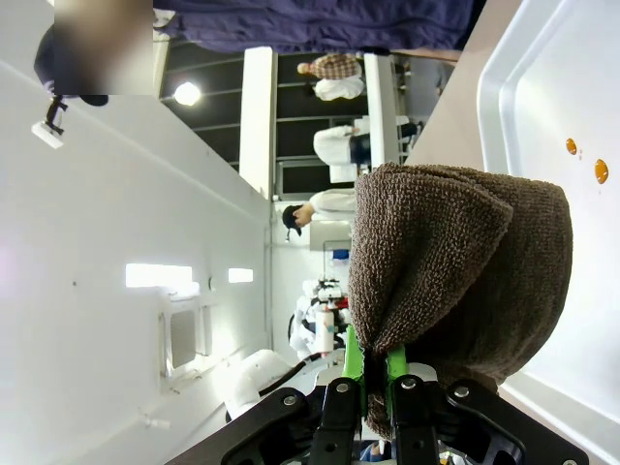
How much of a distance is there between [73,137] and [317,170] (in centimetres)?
479.6

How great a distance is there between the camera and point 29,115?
1339 mm

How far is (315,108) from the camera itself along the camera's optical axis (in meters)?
6.129

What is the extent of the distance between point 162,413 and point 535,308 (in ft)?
9.916

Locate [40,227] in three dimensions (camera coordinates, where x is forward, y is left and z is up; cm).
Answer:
(149.0, 138.7, 8.3)

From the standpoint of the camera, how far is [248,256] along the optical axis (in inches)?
193.72

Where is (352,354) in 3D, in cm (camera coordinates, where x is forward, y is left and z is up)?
(11.7, -1.6, -3.8)

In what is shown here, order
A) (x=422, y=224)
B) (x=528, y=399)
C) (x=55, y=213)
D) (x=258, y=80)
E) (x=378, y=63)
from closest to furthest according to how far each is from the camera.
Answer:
1. (x=422, y=224)
2. (x=528, y=399)
3. (x=55, y=213)
4. (x=378, y=63)
5. (x=258, y=80)

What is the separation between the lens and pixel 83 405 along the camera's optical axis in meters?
1.666

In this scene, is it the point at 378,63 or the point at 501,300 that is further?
the point at 378,63

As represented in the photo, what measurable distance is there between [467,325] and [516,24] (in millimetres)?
299

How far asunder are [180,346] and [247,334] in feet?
5.856

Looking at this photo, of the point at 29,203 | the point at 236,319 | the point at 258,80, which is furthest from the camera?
the point at 258,80

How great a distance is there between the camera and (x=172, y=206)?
2.930 m

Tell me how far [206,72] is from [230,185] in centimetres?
303.6

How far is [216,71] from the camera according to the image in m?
5.848

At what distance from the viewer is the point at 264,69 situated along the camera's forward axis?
5.825 m

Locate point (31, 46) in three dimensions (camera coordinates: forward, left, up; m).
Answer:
(1.236, 1.445, 1.042)

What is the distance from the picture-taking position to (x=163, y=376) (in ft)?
8.578

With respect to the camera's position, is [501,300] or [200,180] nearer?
[501,300]

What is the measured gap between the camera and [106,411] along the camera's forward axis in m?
1.860

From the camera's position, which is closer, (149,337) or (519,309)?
(519,309)

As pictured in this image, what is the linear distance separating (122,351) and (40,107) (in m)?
1.653
